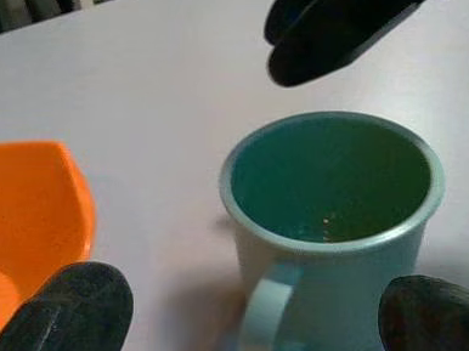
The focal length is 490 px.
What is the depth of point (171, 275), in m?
0.26
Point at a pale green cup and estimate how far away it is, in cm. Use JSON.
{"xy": [332, 193], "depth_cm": 23.4}
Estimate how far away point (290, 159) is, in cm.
22.6
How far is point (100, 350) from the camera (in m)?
0.09
